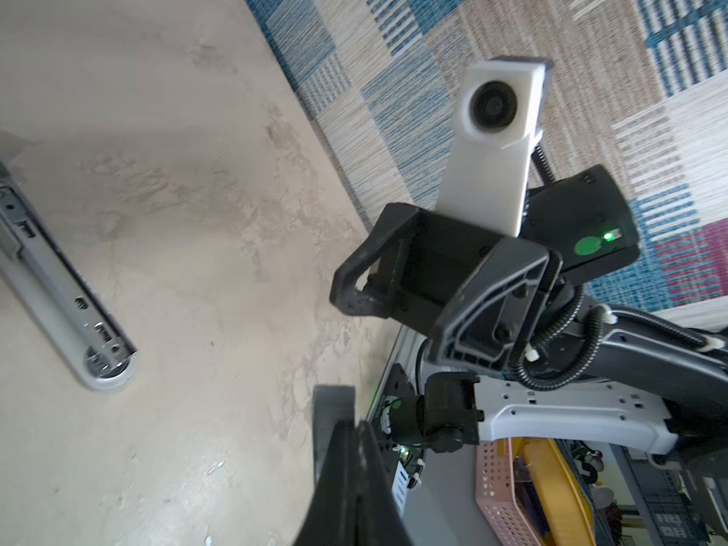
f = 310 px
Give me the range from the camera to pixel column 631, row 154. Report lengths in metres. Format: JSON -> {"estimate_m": 0.500}
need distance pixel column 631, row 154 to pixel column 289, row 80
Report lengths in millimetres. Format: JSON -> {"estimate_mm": 643}
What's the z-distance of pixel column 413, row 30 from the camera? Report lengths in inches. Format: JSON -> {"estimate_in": 20.9}
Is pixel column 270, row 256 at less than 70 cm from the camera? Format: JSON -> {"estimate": true}
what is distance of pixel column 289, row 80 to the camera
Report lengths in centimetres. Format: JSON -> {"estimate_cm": 64.6}
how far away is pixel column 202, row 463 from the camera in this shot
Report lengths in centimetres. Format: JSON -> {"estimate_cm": 26.3}
